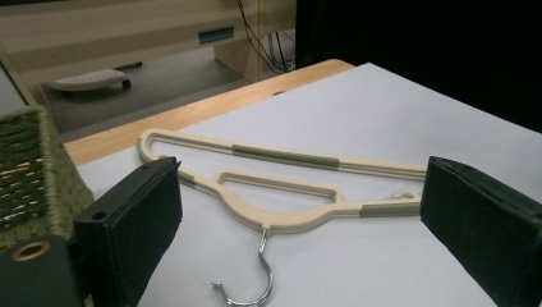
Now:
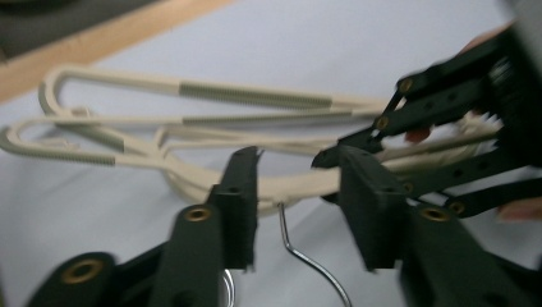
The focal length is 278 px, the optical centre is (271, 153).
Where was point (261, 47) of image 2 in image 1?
[287, 127]
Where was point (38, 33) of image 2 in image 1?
[89, 116]
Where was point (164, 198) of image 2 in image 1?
[222, 216]
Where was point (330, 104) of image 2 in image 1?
[338, 164]
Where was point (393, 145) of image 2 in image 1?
[381, 192]
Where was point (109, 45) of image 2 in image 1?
[178, 121]
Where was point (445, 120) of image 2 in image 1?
moved
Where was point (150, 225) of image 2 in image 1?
[212, 232]
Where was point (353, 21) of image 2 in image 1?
[351, 114]
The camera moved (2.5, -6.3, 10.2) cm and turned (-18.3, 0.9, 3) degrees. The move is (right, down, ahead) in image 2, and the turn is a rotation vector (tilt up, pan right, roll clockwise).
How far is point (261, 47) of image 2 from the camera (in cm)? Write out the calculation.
In image 1: (287, 127)
Lens distortion: small
Corrected for the turn = (287, 127) rotated by (18.3, -0.9, -3) degrees = (280, 31)
Shift in x = 280 − 261 = 19 px
Pixels from centre = 280 − 271 = 9 px
Depth = (focal length × move right − pixels from centre × move ahead) / shift = (278 × 2.5 − 9 × 10.2) / 19 = (695 − 91.8) / 19 = 603.2 / 19 = 31.7 cm
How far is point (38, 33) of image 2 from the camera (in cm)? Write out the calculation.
In image 1: (89, 116)
Lens distortion: small
Corrected for the turn = (89, 116) rotated by (18.3, -0.9, -3) degrees = (60, 29)
Shift in x = 60 − 38 = 22 px
Pixels from centre = 60 − 271 = -211 px
Depth = (focal length × move right − pixels from centre × move ahead) / shift = (278 × 2.5 − (-211) × 10.2) / 22 = (695 − (-2152.2)) / 22 = 2847.2 / 22 = 129.4 cm
